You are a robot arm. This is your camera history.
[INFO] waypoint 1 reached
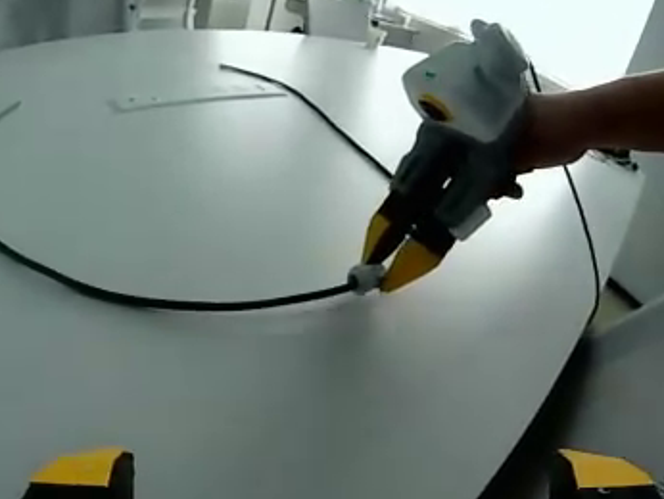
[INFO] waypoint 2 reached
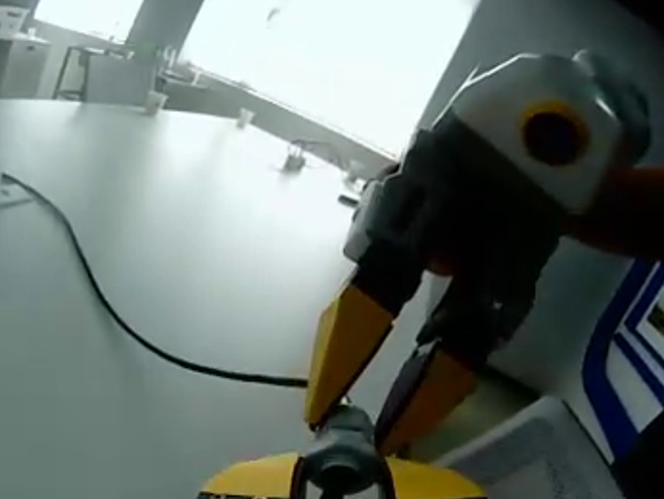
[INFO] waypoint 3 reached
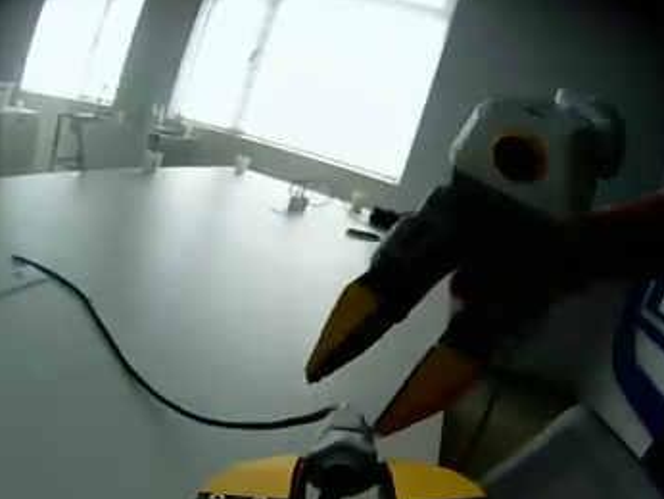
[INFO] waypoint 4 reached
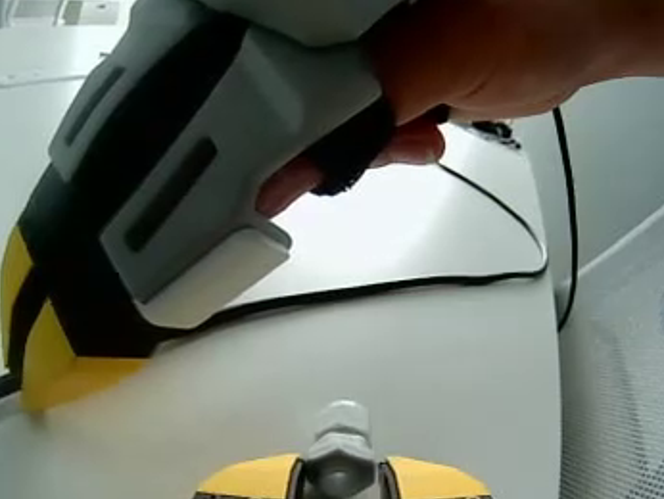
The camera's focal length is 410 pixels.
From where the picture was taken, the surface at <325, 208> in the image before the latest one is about 67 inches away.
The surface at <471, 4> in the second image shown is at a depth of 81 inches.
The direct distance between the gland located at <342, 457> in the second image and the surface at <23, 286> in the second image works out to 15 inches.
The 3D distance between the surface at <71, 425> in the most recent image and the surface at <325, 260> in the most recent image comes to 7 inches.
